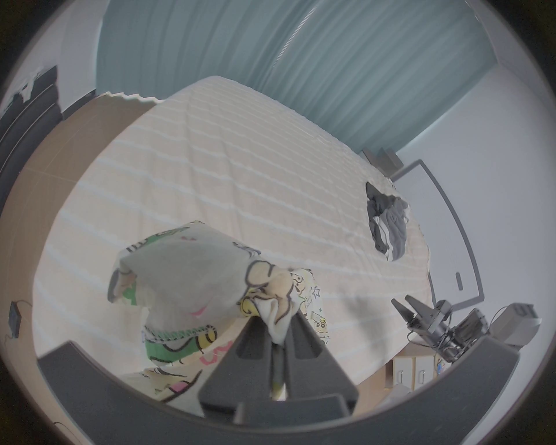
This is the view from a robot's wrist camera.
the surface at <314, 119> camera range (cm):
119.6
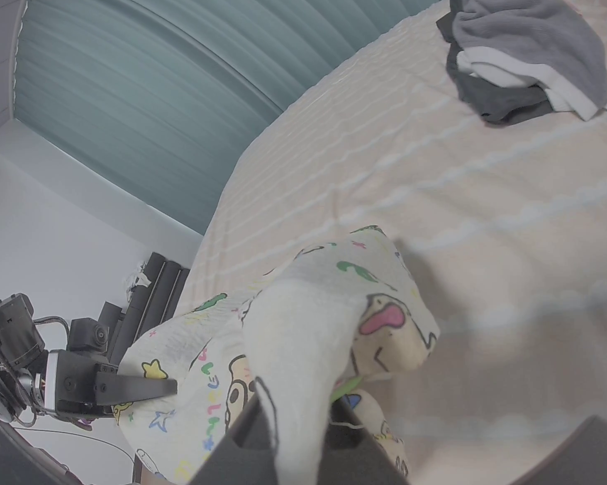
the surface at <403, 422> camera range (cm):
12.1
